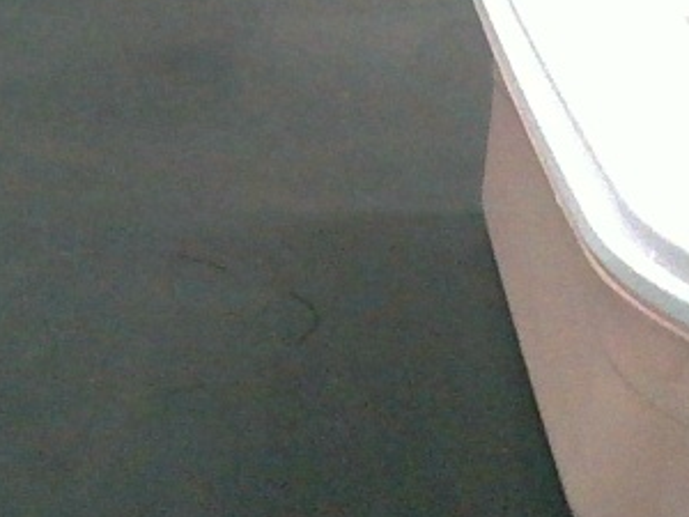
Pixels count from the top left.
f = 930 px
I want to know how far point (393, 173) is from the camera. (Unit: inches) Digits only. 24.0
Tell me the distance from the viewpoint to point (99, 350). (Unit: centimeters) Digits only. 43.5
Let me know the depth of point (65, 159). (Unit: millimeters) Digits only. 594
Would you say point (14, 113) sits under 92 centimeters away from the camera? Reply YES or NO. YES
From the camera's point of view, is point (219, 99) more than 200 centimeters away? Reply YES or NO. NO
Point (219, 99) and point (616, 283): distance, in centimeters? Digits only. 47.6
